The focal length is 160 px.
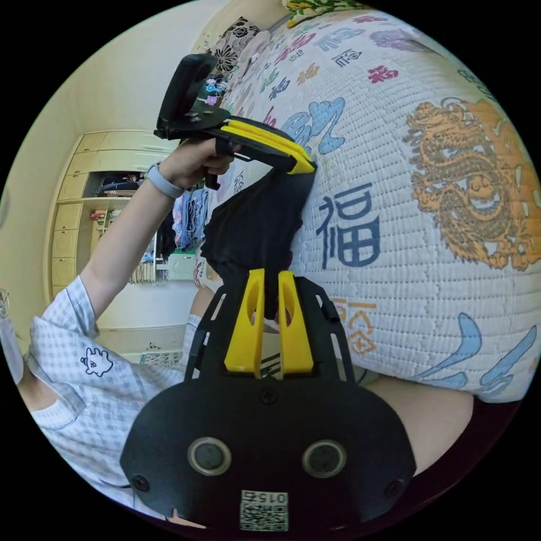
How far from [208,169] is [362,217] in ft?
0.693

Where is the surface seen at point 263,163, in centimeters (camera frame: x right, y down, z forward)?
(-1.7, -22.0, 27.0)

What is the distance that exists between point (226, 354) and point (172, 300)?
3051 millimetres

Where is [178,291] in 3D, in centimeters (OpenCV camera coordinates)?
(-169.1, 28.8, 256.3)

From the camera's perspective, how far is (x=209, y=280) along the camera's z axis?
577mm

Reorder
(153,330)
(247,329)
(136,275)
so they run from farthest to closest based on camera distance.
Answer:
(153,330) > (136,275) > (247,329)

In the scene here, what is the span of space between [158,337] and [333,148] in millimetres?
2867

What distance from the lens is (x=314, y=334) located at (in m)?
0.071

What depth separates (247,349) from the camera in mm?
65

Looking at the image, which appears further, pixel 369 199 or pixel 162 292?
pixel 162 292

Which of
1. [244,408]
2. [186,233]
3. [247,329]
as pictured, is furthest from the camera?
[186,233]

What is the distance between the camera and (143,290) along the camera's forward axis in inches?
85.73

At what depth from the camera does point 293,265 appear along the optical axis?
209 millimetres

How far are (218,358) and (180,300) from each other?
3.057 metres

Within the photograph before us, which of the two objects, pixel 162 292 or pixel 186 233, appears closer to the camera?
pixel 186 233

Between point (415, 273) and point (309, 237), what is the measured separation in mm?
122

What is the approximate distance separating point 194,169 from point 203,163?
0.016 metres

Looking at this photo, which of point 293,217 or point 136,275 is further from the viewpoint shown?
point 136,275

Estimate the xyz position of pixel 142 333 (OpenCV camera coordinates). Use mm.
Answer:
(-2148, 962, 2000)

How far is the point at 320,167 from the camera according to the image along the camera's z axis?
16.4 centimetres

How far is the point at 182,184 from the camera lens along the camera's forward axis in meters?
0.188

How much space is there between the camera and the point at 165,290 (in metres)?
2.422

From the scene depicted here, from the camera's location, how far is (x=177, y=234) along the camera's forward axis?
2.067 feet
